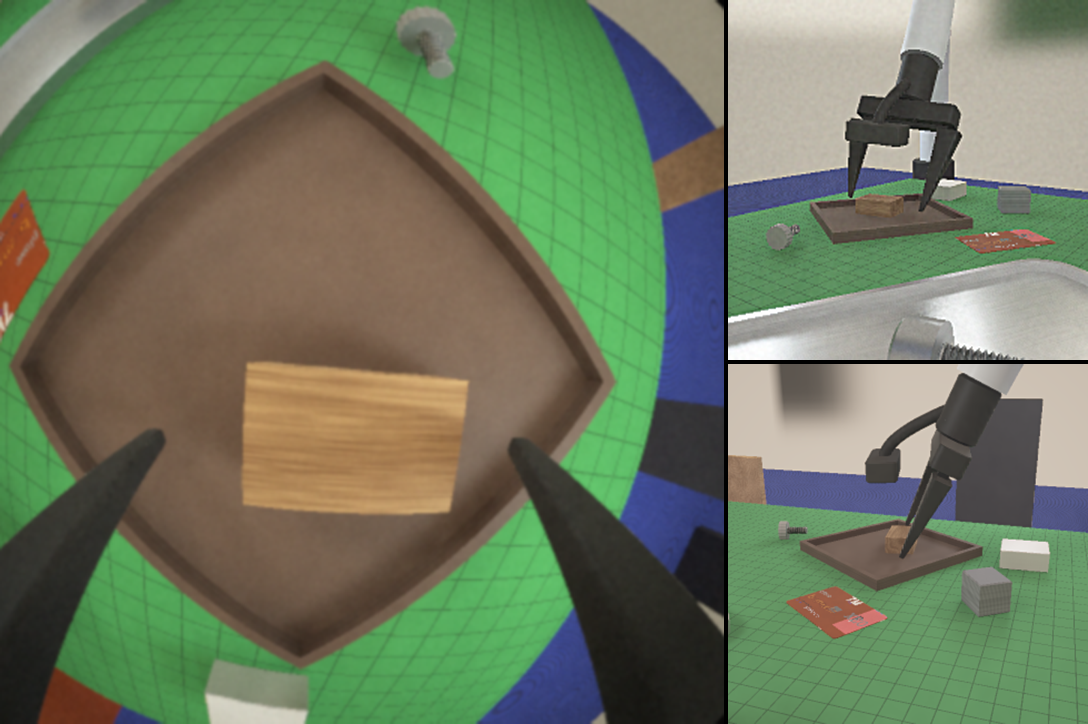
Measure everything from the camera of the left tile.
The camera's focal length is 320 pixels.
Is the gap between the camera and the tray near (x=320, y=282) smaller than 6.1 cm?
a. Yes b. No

b. No

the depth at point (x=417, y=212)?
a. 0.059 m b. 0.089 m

b. 0.089 m

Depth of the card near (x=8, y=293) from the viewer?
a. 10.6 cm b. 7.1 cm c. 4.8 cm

b. 7.1 cm

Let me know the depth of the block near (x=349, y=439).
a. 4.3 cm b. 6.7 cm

b. 6.7 cm

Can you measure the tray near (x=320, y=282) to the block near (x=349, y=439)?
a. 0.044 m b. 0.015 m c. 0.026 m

a. 0.044 m

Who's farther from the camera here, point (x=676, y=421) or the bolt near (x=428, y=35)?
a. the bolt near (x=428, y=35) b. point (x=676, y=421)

b. point (x=676, y=421)

